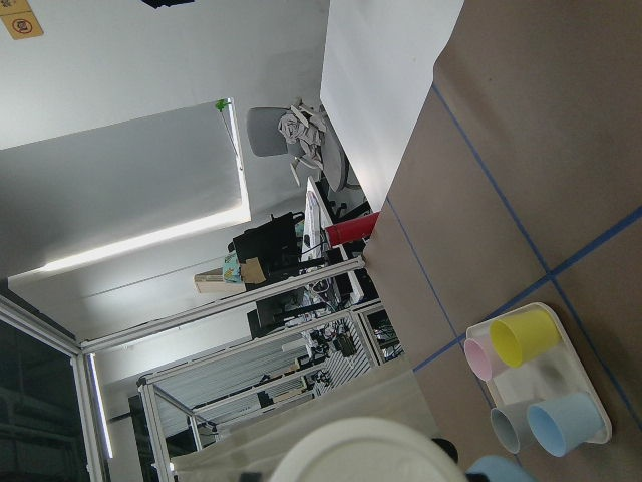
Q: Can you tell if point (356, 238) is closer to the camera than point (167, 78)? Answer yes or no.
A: Yes
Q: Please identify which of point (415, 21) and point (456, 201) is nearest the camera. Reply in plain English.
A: I'd say point (456, 201).
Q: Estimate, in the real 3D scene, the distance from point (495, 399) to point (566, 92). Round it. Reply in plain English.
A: They're about 64 cm apart.
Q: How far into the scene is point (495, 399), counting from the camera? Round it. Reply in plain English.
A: The depth is 96 cm.
